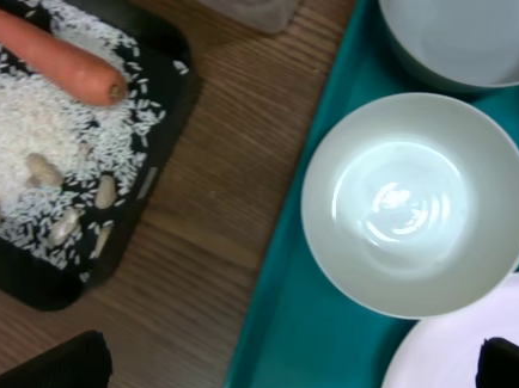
> If a hook dragged the white bowl near (417, 191) horizontally until it reached the nearer side edge of the picture, would it move right or left?
a: right
b: left
a
> Moving sideways, through which edge could the black tray near (46, 287) leave the frame only after the longer trip: left or right?
a: right
b: left
a
> Rotate the picture 90 degrees clockwise: which edge, bottom or top, is the black tray near (46, 287) now closer to?
a: top
b: bottom
a
